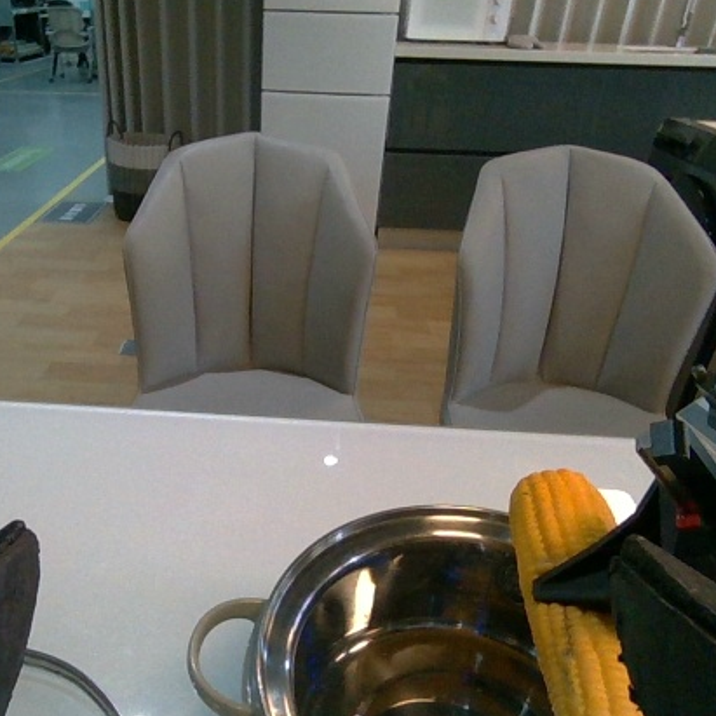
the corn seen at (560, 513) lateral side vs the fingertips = right
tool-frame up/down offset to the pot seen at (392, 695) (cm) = down: 30.3
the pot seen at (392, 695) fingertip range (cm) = 37.4
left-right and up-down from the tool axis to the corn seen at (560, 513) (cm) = right: 14.5, then down: 15.4
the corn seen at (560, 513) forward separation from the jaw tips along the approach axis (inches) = 7.8
